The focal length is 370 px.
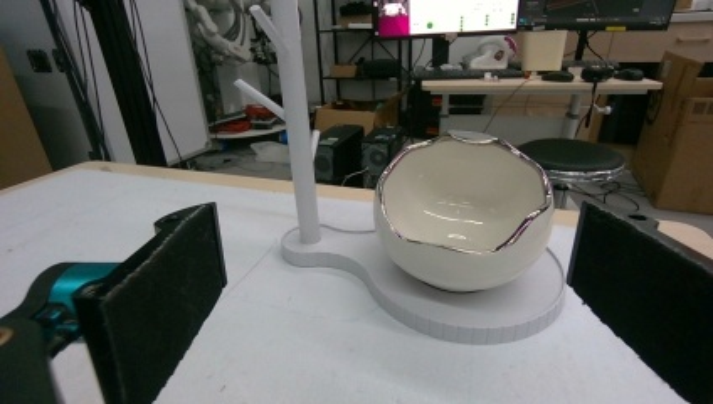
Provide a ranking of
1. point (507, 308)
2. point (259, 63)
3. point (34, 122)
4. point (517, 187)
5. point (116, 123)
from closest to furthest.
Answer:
point (507, 308)
point (517, 187)
point (116, 123)
point (34, 122)
point (259, 63)

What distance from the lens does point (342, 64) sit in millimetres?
3145

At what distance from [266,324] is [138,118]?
1377 millimetres

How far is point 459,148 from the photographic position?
31.2cm

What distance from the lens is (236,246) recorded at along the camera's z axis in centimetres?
38.2

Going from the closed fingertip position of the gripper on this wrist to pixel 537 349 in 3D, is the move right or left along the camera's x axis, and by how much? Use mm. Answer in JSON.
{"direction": "right", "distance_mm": 114}

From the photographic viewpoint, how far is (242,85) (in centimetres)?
31.3

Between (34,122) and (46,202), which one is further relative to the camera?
(34,122)

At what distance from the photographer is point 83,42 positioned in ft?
4.07

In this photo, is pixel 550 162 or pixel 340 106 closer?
pixel 550 162

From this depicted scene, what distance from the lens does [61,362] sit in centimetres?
25.3

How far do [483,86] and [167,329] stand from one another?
1.39 meters

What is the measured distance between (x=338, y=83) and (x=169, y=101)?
4.853ft

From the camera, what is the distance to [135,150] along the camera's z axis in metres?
1.42

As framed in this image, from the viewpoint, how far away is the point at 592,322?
26.6 centimetres

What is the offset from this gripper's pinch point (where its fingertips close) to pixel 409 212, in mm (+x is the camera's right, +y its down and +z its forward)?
(37, 4, 207)

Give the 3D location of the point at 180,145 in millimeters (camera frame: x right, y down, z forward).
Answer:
(-1181, -374, 2449)

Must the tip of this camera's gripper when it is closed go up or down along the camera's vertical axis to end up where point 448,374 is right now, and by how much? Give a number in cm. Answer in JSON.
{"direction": "down", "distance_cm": 10.5}

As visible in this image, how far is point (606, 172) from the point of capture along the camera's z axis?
107.5 cm

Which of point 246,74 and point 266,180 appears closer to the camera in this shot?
point 266,180

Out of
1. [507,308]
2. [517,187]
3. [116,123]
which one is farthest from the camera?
[116,123]

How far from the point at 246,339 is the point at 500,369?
176 mm

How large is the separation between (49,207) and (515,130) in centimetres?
231.5

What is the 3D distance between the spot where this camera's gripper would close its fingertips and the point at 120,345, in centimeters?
7.4

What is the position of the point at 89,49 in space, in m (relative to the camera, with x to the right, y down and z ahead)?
(-0.924, -0.525, 1.256)

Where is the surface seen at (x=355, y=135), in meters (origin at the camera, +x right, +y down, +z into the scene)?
(-0.005, -0.335, 1.871)

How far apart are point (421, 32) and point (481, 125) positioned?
0.92m
